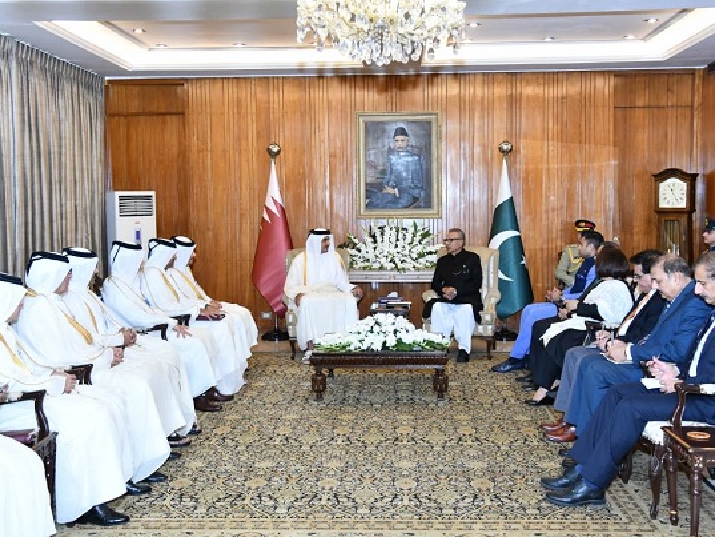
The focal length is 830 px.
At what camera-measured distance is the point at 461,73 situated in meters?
11.3

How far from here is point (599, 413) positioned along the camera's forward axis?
16.7 ft

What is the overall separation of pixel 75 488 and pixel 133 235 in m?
6.69

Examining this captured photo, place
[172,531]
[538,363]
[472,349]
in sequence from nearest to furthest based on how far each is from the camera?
[172,531]
[538,363]
[472,349]

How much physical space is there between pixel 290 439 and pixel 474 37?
5935 mm

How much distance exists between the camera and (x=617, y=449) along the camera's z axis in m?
4.82

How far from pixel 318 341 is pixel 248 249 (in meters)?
4.28

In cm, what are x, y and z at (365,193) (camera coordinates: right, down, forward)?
(11, -103, 1145)

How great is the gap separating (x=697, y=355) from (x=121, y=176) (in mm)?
8934

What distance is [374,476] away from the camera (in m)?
5.62

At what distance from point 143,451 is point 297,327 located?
440cm

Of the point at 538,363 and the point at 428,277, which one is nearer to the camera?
the point at 538,363

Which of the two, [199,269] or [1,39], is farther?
[199,269]

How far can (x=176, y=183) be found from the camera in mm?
11774

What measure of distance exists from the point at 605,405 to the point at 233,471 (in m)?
2.55

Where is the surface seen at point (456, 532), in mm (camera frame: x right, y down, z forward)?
(555, 1486, 4650)

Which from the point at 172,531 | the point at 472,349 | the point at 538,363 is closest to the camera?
the point at 172,531

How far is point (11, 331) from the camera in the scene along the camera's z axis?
16.0 feet

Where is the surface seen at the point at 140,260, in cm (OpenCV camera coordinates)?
(-191, -7, 726)

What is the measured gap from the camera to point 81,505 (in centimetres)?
472

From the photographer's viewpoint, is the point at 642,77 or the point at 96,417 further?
the point at 642,77

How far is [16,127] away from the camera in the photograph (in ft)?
28.0

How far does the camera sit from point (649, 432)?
4834 mm
